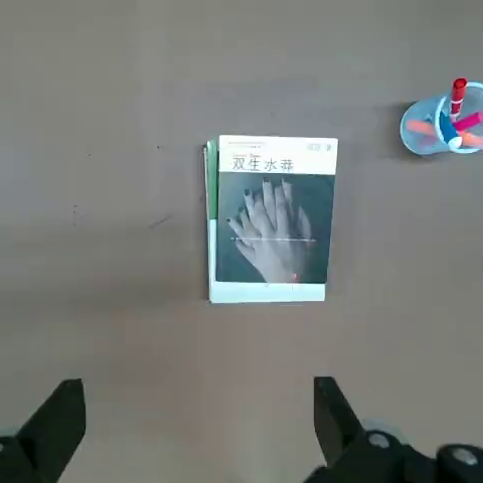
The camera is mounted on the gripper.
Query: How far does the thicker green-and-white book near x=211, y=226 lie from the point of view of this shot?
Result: 573 mm.
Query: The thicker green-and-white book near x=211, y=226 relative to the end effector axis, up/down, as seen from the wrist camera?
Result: Up by 30 mm.
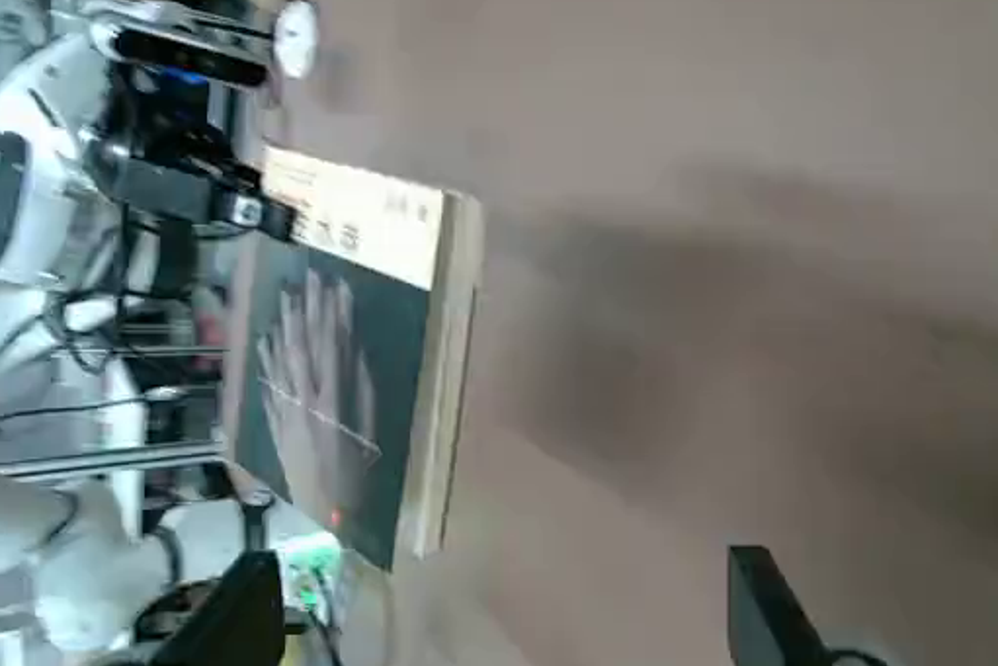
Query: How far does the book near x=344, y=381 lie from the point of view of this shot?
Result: 432 mm.
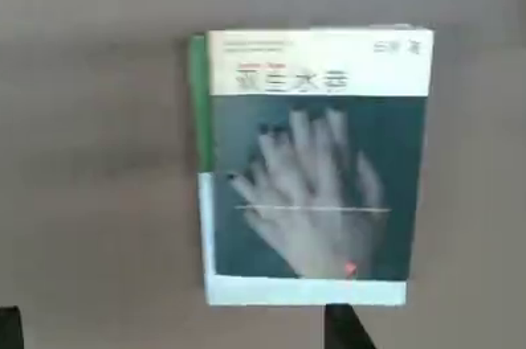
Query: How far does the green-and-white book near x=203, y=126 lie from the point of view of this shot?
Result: 428 mm.
